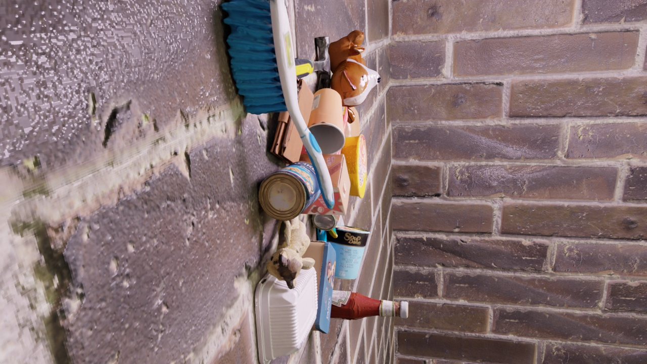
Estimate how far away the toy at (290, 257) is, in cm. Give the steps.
Edges: (298, 218), (277, 279)
True size ≈ 10.3 cm
Size in pixels = √((298 − 277)² + (279 − 218)²) = 65 px
Focal length ≈ 460 px
Distance = focal length × true size / size in pixels = 460 × 10.3 / 65 = 72.9 cm
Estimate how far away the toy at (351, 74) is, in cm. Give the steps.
Edges: (338, 39), (362, 102)
True size ≈ 15.6 cm
Size in pixels = √((362 − 338)² + (102 − 39)²) = 67 px
Distance = focal length × true size / size in pixels = 460 × 15.6 / 67 = 107.1 cm
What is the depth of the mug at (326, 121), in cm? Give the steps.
Edges: (325, 88), (327, 154)
True size ≈ 12.6 cm
Size in pixels = √((327 − 325)² + (154 − 88)²) = 66 px
Distance = focal length × true size / size in pixels = 460 × 12.6 / 66 = 87.8 cm
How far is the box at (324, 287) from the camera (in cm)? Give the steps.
Edges: (321, 241), (321, 332)
True size ≈ 18.0 cm
Size in pixels = 332 − 241 = 91 px
Distance = focal length × true size / size in pixels = 460 × 18.0 / 91 = 91.0 cm
